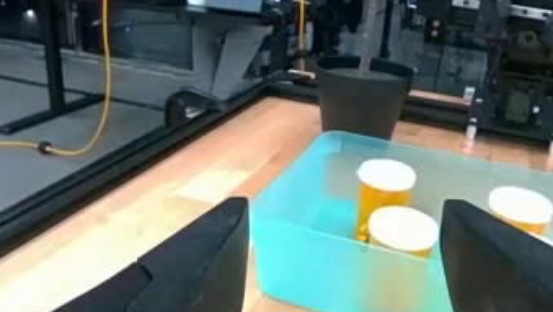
**Question:** Compare point (206, 79) with point (121, 95): which one is closer to the camera?
**Answer:** point (206, 79)

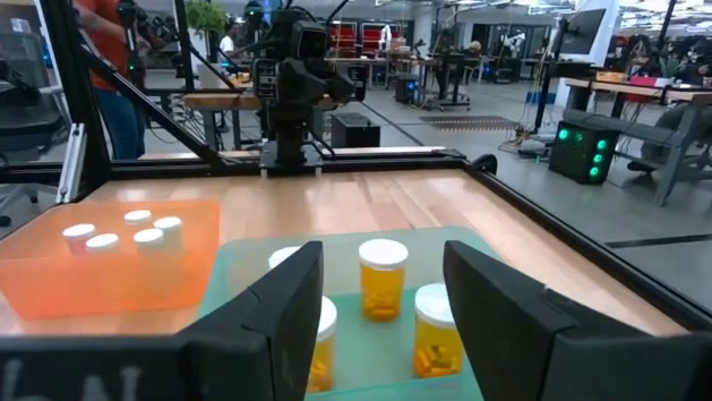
**Question:** Compare point (369, 298) with point (348, 35): which one is closer to the camera?
**Answer:** point (369, 298)

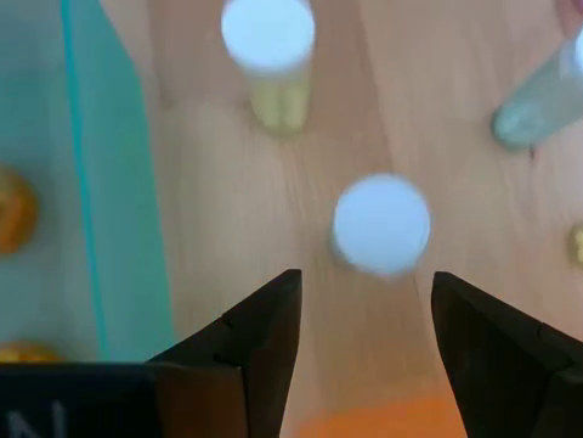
**Question:** Compare point (510, 105) with point (362, 208): which one is closer to the camera?
**Answer:** point (362, 208)

